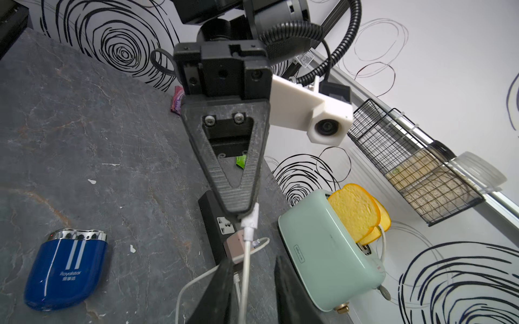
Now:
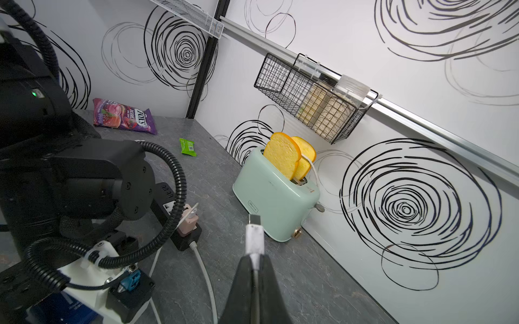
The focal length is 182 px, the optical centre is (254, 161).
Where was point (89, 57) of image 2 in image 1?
hidden
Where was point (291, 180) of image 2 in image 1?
[356, 244]
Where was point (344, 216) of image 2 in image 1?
[399, 309]
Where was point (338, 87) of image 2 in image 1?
[455, 163]
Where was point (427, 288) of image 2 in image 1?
out of view
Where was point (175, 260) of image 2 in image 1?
hidden
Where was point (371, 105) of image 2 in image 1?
[481, 196]
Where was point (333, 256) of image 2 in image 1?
out of view
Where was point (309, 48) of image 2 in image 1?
[406, 106]
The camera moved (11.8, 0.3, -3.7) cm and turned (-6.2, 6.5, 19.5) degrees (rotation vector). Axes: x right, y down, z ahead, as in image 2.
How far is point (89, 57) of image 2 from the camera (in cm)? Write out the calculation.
Match in image 1: hidden, so can't triangulate
Depth ≈ 56.7 cm
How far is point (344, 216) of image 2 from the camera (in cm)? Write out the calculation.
Match in image 1: (399, 309)
Lens distortion: small, but non-square pixels can throw off triangulation
Depth ≈ 57.3 cm
